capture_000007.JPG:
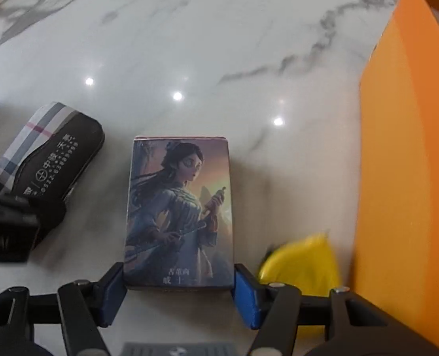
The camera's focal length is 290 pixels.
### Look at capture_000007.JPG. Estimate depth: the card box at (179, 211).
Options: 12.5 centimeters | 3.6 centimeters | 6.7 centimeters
12.5 centimeters

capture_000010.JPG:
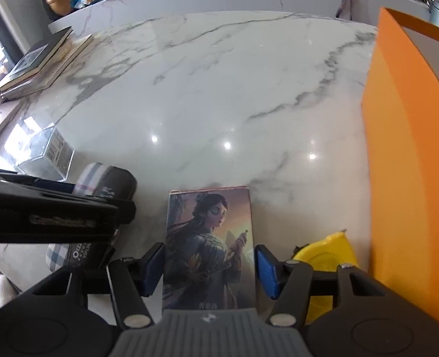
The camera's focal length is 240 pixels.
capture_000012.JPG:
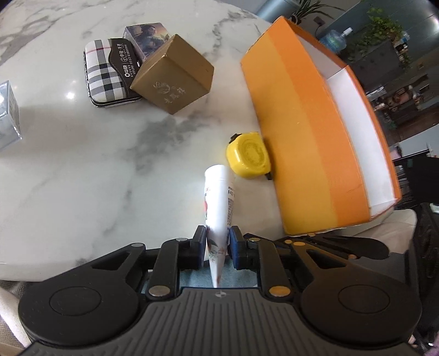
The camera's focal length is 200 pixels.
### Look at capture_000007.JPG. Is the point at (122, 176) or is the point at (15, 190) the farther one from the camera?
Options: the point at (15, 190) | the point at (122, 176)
the point at (122, 176)

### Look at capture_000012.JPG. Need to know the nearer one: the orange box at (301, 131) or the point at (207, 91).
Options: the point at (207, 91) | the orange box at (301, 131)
the point at (207, 91)

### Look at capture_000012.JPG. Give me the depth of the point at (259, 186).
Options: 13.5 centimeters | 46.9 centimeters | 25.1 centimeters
25.1 centimeters

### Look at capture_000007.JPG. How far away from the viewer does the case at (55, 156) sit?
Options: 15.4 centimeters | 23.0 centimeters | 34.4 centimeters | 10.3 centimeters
15.4 centimeters

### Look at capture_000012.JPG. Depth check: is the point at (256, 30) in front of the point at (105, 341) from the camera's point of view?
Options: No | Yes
No

